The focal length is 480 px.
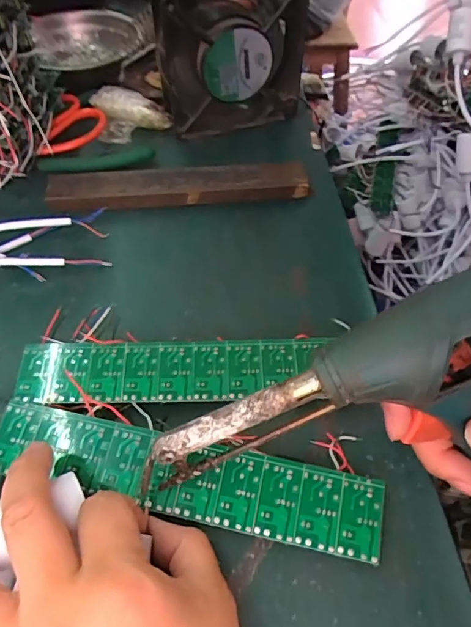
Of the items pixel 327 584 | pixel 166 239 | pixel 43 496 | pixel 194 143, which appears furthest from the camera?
pixel 194 143

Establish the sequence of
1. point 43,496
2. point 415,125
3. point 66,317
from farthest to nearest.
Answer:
point 415,125 > point 66,317 > point 43,496

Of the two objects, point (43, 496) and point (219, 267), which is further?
point (219, 267)

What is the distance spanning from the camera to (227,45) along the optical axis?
0.380 m

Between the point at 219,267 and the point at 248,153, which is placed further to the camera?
the point at 248,153

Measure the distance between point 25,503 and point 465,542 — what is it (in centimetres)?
25.2

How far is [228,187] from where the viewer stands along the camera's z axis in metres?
0.379

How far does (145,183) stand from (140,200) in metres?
0.015

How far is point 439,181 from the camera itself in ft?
2.237

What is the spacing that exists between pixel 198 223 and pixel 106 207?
0.243 ft

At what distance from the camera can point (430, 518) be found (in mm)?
248

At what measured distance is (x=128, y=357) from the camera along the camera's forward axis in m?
0.285

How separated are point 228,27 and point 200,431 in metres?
0.323

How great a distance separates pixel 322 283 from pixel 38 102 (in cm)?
28.3

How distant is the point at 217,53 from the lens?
38.5cm

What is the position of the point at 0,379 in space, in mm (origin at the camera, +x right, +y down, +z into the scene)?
(-141, 40, 288)

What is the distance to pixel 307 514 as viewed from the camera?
23.5 cm

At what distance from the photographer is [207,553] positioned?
21.6 centimetres

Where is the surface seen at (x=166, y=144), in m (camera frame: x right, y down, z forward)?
(-0.062, -0.153, 0.433)

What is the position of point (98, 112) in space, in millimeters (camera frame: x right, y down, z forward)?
(-125, -184, 437)

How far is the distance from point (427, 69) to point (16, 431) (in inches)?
25.37

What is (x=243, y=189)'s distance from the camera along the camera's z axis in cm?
37.8

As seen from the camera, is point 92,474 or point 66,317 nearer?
point 92,474
